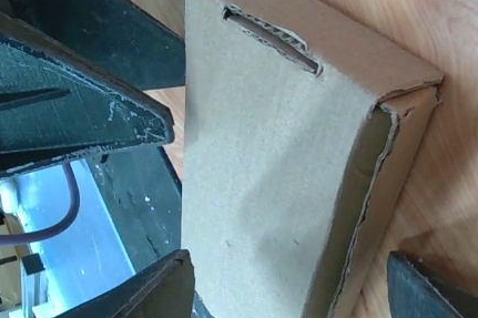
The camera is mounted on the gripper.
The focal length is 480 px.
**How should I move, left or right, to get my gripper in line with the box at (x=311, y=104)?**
Hmm, right.

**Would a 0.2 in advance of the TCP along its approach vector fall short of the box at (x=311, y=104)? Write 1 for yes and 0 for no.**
1

